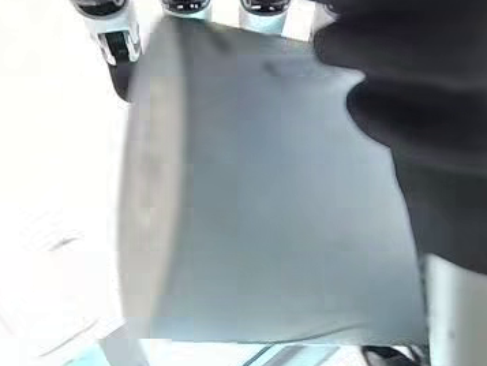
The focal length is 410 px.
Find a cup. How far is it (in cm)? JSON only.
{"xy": [265, 210], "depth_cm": 8.5}
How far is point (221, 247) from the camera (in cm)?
8.2
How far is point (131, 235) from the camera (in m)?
0.09
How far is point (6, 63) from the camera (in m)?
0.65
